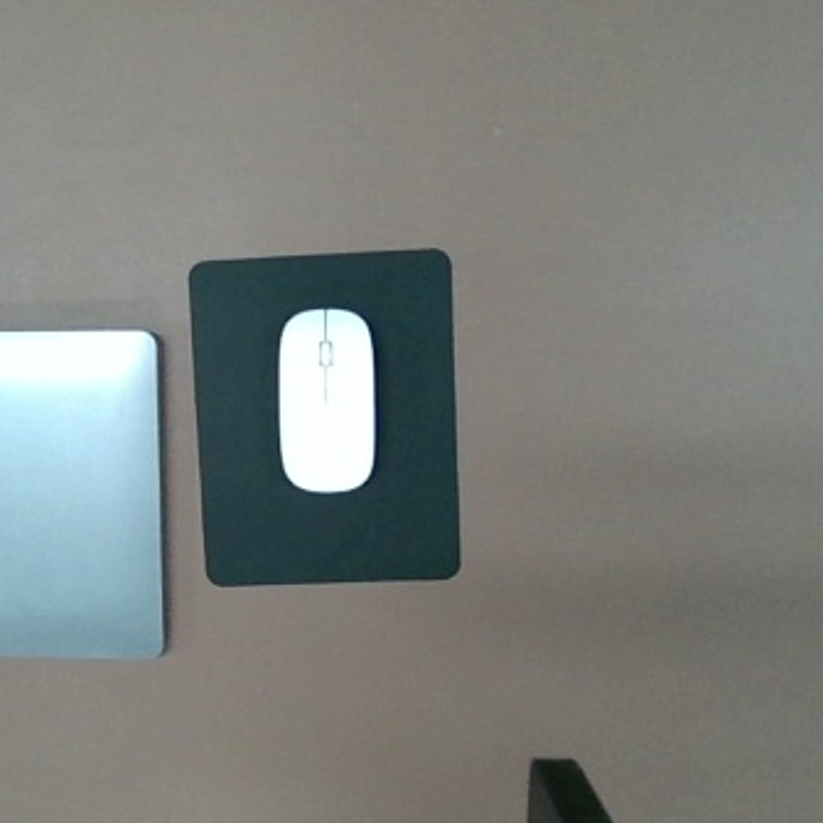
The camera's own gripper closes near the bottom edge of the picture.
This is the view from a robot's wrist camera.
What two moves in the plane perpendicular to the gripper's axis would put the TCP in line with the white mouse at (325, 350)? Right 0.8in and up 3.3in.
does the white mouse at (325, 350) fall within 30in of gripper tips Yes.
